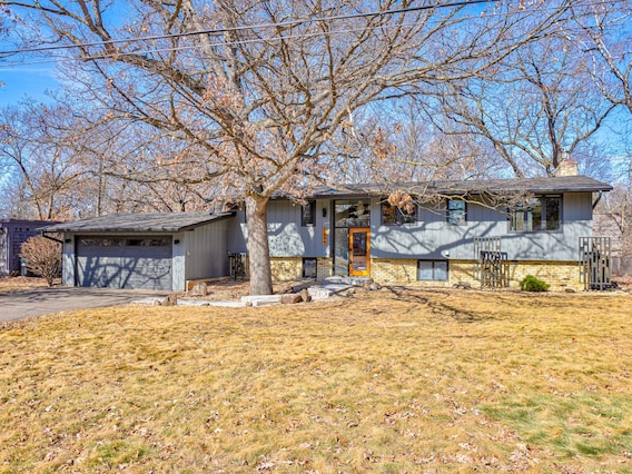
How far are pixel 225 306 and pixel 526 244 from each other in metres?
10.2

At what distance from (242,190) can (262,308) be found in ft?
16.2

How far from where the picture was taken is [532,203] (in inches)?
561

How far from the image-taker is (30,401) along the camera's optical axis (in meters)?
4.51

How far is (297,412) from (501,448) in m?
1.82

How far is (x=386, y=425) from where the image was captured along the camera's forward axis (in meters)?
3.74

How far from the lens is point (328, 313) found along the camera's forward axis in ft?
32.6

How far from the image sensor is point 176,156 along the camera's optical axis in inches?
383

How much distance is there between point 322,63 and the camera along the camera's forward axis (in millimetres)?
9366

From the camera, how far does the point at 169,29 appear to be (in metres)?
8.16

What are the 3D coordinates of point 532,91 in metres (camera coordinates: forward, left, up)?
(18.06, -9.35, 6.27)

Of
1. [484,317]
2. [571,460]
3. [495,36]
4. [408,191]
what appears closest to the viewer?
[571,460]

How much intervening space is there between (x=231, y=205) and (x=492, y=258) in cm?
1018

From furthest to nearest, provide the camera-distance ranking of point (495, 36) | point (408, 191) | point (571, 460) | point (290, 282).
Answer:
point (290, 282)
point (408, 191)
point (495, 36)
point (571, 460)

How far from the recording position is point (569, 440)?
11.0 feet

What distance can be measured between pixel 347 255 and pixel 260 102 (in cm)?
799

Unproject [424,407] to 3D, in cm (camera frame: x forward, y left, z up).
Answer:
(412, -107, -168)

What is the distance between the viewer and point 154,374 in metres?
5.31

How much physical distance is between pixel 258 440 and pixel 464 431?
1.74 metres

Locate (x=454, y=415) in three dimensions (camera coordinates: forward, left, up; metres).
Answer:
(3.91, -1.29, -1.67)

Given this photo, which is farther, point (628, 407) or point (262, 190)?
point (262, 190)

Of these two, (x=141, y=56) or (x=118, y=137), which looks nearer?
(x=141, y=56)
